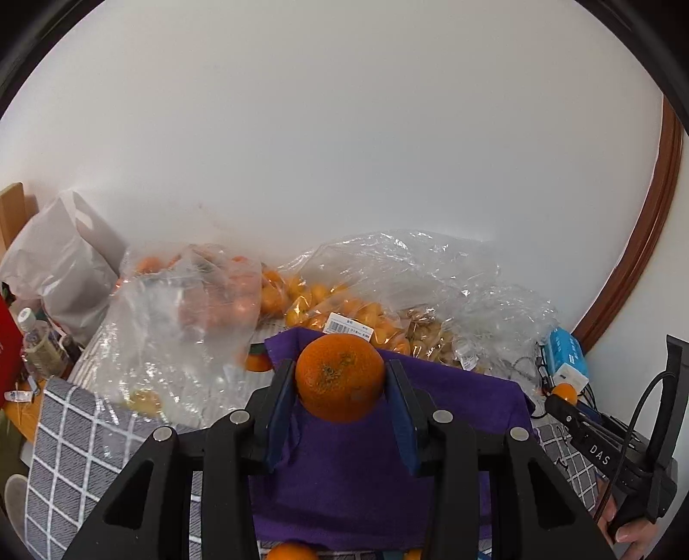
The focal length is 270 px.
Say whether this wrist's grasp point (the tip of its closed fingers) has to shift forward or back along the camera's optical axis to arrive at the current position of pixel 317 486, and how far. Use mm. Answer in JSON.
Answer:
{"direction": "forward", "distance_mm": 60}

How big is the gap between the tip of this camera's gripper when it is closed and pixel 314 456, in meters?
0.139

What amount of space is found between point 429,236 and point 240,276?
0.783ft

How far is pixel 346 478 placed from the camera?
202 mm

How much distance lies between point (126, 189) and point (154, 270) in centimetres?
22.3

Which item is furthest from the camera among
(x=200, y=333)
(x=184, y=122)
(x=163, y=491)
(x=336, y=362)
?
(x=184, y=122)

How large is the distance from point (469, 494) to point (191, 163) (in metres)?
0.420

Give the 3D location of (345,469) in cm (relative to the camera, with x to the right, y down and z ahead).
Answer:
(0.5, 15.8, 20.9)

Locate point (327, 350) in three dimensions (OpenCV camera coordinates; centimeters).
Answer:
(-0.5, 2.1, 10.9)

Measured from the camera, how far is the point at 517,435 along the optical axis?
6.2cm

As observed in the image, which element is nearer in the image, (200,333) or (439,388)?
(200,333)

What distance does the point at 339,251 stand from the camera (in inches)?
12.36

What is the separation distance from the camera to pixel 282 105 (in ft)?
0.852

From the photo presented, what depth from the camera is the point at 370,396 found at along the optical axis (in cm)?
10.3

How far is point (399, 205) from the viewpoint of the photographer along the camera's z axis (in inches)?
13.44

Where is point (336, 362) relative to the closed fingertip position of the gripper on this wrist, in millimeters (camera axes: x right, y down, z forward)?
(-1, -9, -25)

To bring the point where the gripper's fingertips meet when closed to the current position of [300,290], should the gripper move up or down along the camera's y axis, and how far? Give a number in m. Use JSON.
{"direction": "up", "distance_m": 0.045}

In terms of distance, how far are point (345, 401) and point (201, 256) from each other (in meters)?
0.250

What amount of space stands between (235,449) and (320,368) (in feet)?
0.162

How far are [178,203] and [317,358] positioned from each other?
364mm

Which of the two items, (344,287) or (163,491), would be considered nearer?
(163,491)

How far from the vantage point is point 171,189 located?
313 millimetres

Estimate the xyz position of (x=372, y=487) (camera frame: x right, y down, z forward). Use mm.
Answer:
(30, 175, 200)

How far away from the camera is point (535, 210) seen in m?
0.330

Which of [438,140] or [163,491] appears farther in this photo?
[438,140]

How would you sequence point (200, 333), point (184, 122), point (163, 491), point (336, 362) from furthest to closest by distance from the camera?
1. point (184, 122)
2. point (200, 333)
3. point (336, 362)
4. point (163, 491)

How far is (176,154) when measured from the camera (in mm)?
283
